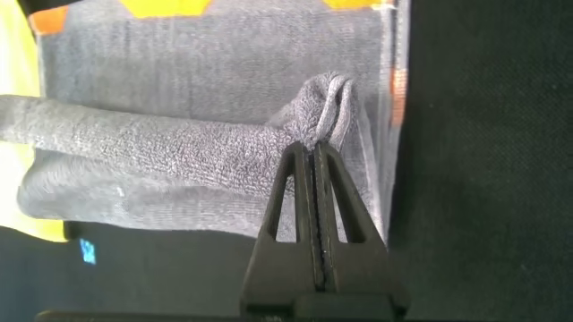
Does the grey towel at <180, 152> or the spot at <515, 92> sit farther from the camera?
Answer:
grey towel at <180, 152>
Which is closer to where the photo was taken from, the spot at <180, 208> or the spot at <334, 24>?
Answer:
spot at <334, 24>
i need the depth for the spot at <289, 71>
Answer in centimetres. Leave out the unit.
Answer:
18.9
